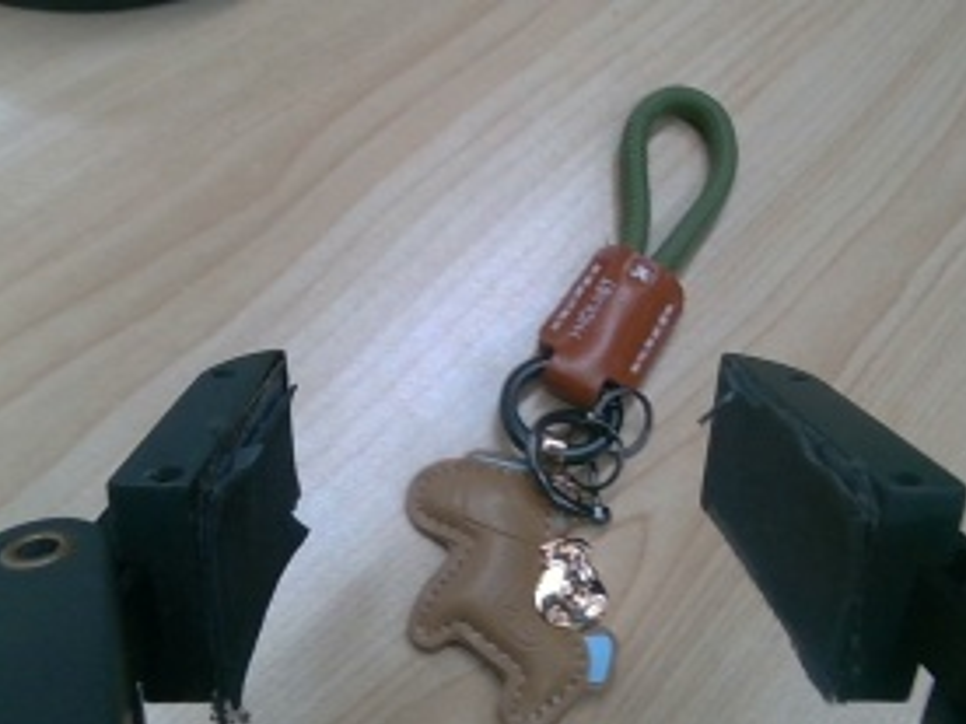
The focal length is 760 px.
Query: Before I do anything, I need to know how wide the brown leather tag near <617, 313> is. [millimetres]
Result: 24 mm
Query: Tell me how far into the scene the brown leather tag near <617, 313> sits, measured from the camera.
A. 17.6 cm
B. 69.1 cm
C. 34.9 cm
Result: A
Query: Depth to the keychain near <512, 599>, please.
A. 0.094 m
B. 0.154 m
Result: B
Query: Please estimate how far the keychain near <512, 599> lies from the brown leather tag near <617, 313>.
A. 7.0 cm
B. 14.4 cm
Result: A
